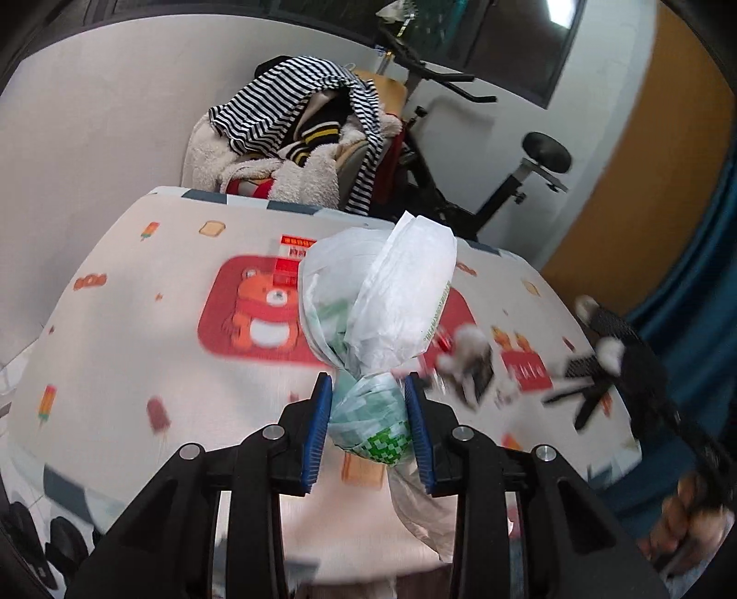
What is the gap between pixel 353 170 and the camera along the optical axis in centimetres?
65.8

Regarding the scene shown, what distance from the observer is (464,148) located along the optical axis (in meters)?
1.12

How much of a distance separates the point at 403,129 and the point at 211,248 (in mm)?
789

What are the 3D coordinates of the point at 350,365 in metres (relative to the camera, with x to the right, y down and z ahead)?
(-0.007, 0.026, 0.123)

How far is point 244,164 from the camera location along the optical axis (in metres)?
0.68

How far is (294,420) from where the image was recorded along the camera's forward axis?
0.286 ft

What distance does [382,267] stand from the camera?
5.38 inches

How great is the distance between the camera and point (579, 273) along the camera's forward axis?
59.9cm

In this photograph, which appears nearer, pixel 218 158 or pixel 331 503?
pixel 331 503

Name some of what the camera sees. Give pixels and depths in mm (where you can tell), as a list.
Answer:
- table (115, 323)
- crumpled wrapper (383, 318): 129 mm

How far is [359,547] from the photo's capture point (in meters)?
0.17

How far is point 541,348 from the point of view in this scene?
0.42 meters

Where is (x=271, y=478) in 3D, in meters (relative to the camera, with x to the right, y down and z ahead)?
(-0.025, 0.045, 0.062)

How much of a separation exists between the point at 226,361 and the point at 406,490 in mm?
225

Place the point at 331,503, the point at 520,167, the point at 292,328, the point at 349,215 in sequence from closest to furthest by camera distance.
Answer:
the point at 331,503, the point at 292,328, the point at 349,215, the point at 520,167

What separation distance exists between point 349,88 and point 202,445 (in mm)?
855

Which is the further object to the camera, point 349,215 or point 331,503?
point 349,215

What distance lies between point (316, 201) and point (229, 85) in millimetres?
653
